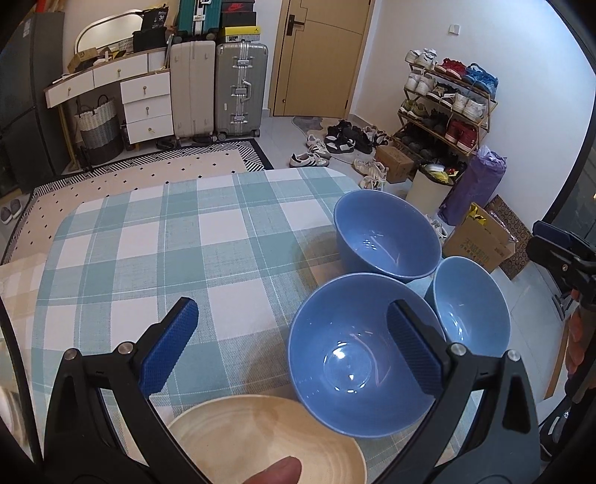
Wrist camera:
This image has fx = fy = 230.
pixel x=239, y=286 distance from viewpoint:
33 cm.
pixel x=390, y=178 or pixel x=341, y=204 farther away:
Pixel x=390, y=178.
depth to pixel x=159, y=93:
125 cm.
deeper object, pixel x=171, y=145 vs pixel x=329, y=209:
Pixel x=171, y=145.
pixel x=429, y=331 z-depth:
7 cm.
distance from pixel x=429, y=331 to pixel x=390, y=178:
182 cm.
